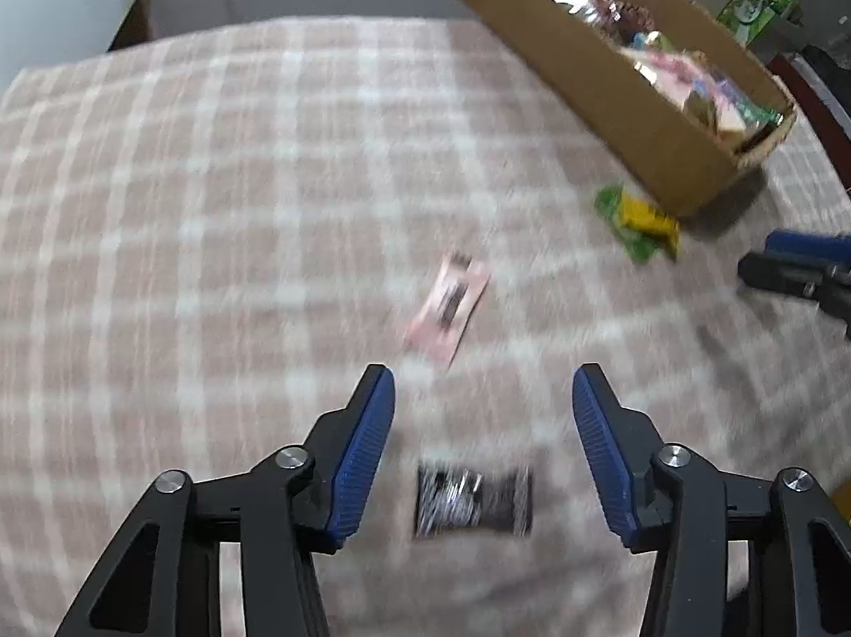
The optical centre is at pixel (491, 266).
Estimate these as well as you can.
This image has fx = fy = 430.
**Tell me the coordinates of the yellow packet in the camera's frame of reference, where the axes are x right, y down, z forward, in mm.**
87, -26, 232

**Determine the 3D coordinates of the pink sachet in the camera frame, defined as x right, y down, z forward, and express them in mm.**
-21, 28, 183

